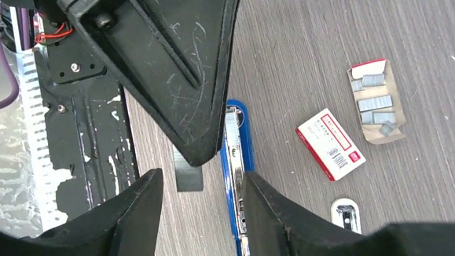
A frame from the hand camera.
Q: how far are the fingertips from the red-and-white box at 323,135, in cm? 21.6 centimetres
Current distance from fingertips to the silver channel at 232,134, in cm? 17.8 centimetres
